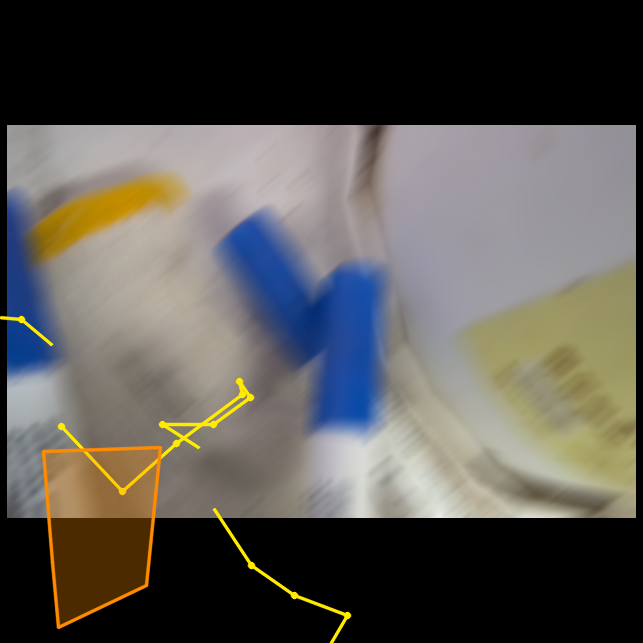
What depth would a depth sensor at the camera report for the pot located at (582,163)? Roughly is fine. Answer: Around 71 mm.
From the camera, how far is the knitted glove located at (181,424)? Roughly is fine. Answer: Around 107 mm.
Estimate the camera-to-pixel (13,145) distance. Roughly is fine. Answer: Around 115 mm.
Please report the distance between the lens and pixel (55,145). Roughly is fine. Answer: Around 119 mm.
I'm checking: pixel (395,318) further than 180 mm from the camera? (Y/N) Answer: N.
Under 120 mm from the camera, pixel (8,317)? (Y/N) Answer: Y.
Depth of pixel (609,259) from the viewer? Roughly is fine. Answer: Around 71 mm.
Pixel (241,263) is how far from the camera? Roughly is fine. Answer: Around 116 mm.
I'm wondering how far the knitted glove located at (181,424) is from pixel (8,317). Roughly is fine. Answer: Around 40 mm.
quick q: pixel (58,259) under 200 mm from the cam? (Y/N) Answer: Y.
